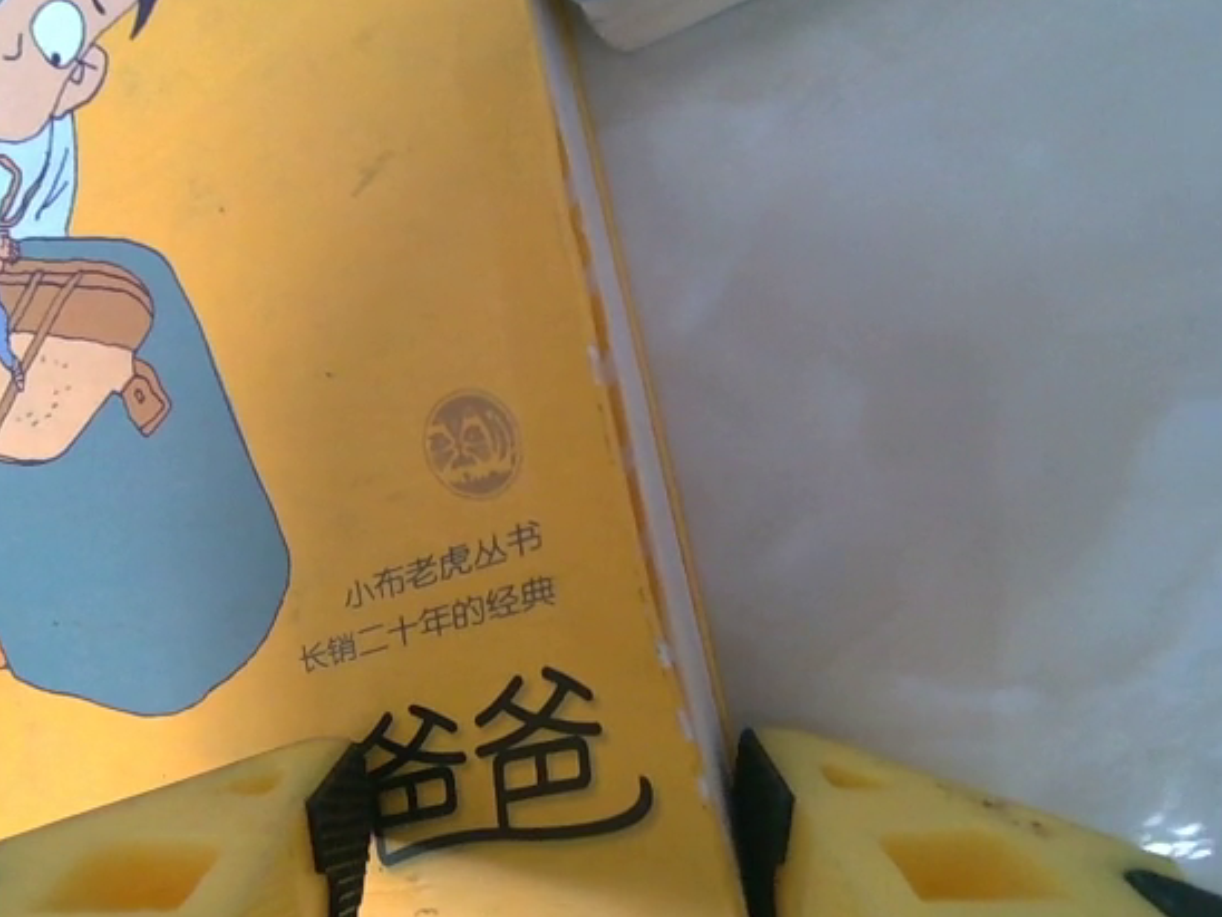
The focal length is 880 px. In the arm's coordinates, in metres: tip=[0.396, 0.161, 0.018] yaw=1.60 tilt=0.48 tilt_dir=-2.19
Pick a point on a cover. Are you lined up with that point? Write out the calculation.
Cover: at (277, 239)
Spot straight below the gripper: (548, 780)
Offset right in the image ≈ -0.023 m
Offset up in the image ≈ 0.057 m
Image right, in the arm's axes = (cos(yaw), sin(yaw)) = (cos(1.60), sin(1.60)) = (-0.029, 1.000)
Image up, in the arm's axes = (-sin(yaw), cos(yaw)) = (-1.000, -0.029)
Move = offset right × image right + offset up × image up = -0.023 × (-0.029, 1.000) + 0.057 × (-1.000, -0.029) = (-0.056, -0.025) m
Target = tip + move = (0.396, 0.161) + (-0.056, -0.025) = (0.340, 0.136) m
Length of the move = √((-0.056)² + (-0.025)²) = 0.061 m
Lined up (within 0.02 m)? 0.061 ≥ 0.02, so no
